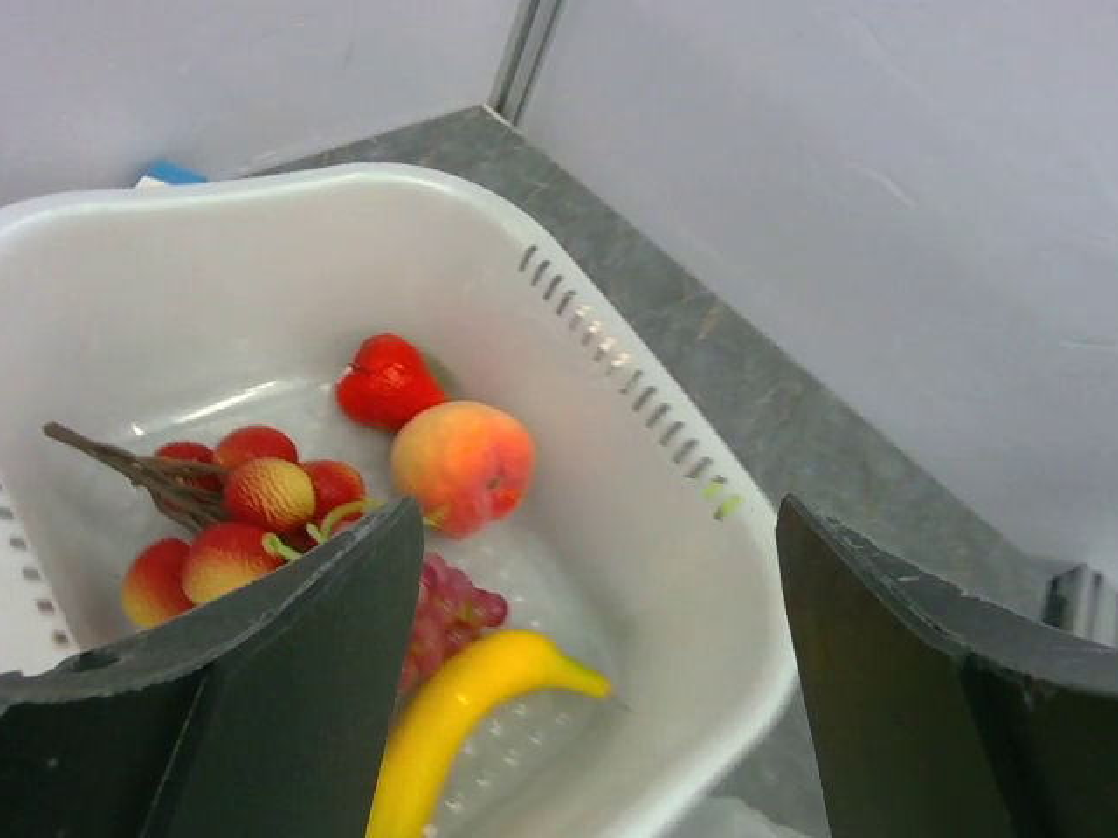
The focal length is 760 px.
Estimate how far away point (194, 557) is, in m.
0.305
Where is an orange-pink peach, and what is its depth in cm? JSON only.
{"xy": [460, 449], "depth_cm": 41.2}
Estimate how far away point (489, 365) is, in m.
0.466
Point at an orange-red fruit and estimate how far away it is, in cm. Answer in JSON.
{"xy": [152, 594], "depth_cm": 31.6}
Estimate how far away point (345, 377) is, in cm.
44.5
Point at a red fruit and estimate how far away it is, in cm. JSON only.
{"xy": [388, 388], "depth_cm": 44.2}
